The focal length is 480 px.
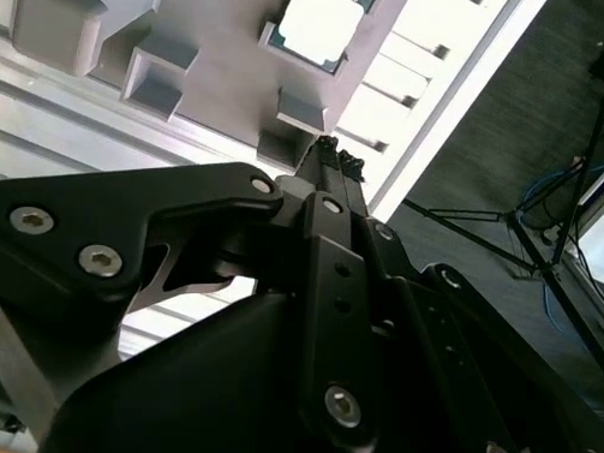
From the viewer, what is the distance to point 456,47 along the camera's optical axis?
318mm

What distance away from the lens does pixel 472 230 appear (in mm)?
1361

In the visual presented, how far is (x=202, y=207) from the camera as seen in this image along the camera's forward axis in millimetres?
96

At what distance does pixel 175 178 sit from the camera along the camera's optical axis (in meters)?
0.099

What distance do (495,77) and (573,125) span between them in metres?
0.270

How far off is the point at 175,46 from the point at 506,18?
21.6cm

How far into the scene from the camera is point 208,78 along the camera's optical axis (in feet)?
1.057

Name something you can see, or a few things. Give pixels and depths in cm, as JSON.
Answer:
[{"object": "cpu", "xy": [320, 19], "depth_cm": 28.6}]

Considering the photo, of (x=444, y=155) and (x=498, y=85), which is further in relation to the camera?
(x=444, y=155)

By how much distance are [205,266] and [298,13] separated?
0.224 meters

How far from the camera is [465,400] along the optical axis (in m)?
0.076

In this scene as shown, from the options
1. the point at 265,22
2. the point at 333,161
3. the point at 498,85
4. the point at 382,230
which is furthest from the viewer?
the point at 498,85

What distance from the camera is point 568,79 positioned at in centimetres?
117.9

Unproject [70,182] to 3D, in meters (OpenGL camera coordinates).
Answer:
(-0.041, 0.008, -0.084)

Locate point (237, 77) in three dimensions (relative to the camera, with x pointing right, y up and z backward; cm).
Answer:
(-4.5, 10.2, -32.2)

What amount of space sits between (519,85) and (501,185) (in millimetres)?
296

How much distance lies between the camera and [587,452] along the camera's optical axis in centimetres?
8.3

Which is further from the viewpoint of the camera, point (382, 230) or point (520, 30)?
point (520, 30)
